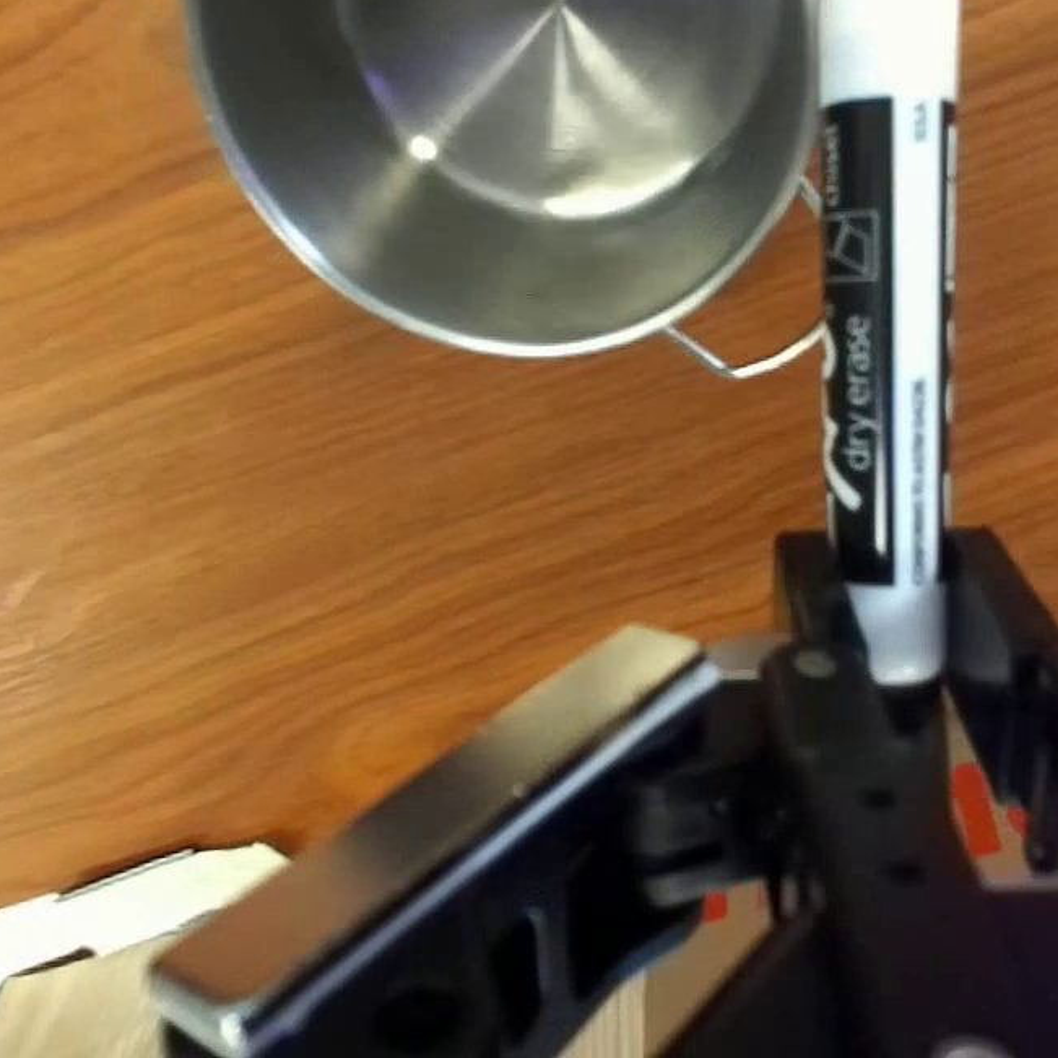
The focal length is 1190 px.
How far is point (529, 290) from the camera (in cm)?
23.0
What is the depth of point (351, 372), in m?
0.29
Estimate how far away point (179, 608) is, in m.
0.32
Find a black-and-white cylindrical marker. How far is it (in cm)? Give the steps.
Location: (894, 12)
Endpoints: (826, 329), (949, 329)
Apparent span = 949 - 826 = 123 px
Real span ≈ 1.6 cm
Depth = focal length × real span / apparent span = 1190 × 1.6 / 123 = 15.5 cm
